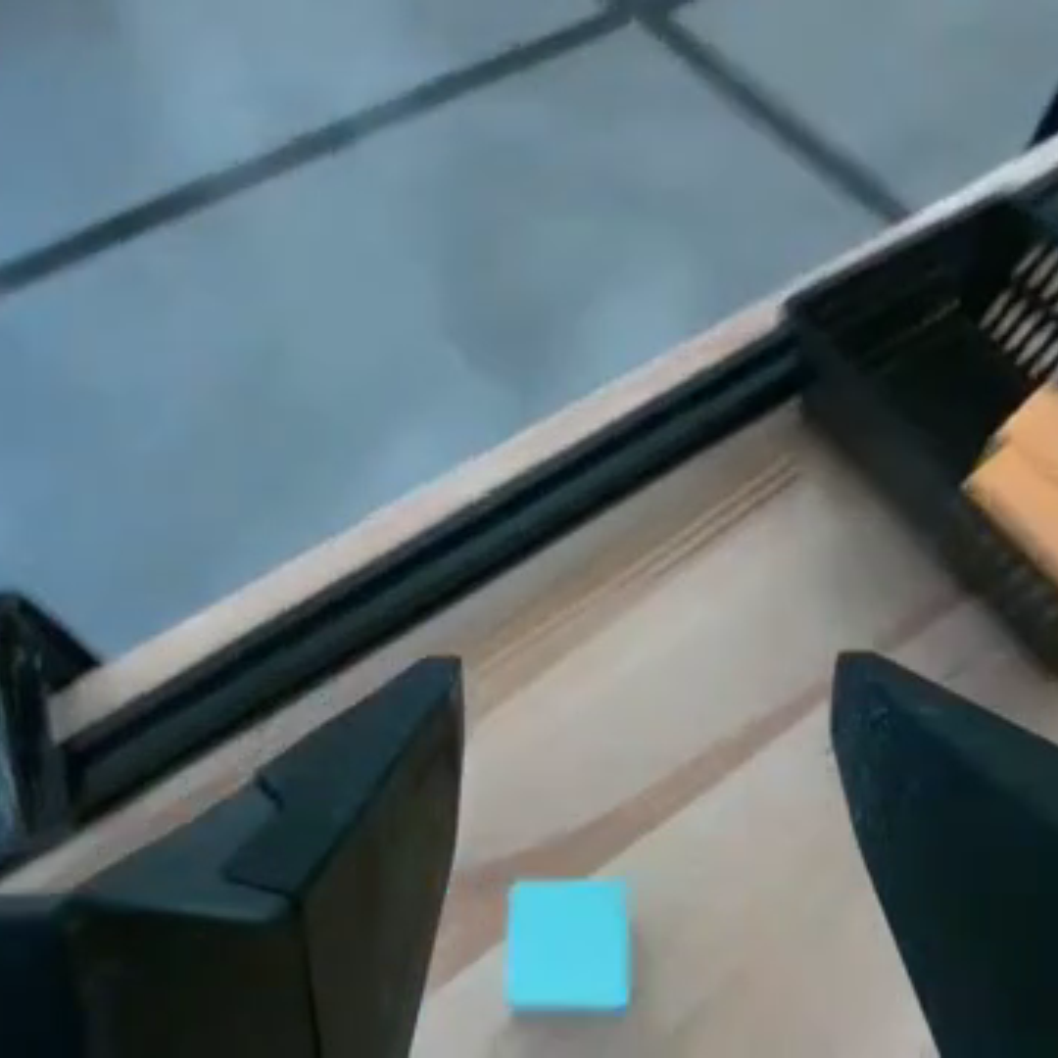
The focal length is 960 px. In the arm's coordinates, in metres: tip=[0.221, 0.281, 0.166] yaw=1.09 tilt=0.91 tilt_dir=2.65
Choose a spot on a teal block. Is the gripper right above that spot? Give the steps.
Teal block: pixel (568, 947)
Going straight down, the gripper lands at: (616, 938)
Error right in the image: about -0.012 m
Error up in the image: about -0.002 m
Image right, in the arm's axes = (cos(yaw), sin(yaw)) = (cos(1.09), sin(1.09)) = (0.462, 0.887)
Image up, in the arm's axes = (-sin(yaw), cos(yaw)) = (-0.887, 0.462)
Move = error right * image right + error up * image up = -0.012 * (0.462, 0.887) + (-0.002) * (-0.887, 0.462) = (-0.004, -0.012) m
Target = tip + move = (0.221, 0.281) + (-0.004, -0.012) = (0.217, 0.269) m
Length of the move = sqrt((-0.004)^2 + (-0.012)^2) = 0.013 m
Lined up (within 0.02 m)? 0.013 < 0.02, so yes
